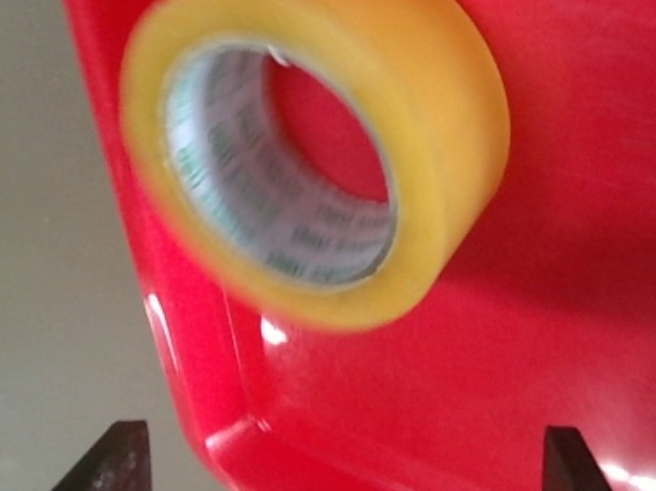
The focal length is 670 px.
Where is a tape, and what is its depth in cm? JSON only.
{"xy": [321, 256], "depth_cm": 22.7}
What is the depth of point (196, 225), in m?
0.22
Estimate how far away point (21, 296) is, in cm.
45.7
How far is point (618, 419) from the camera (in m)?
0.24
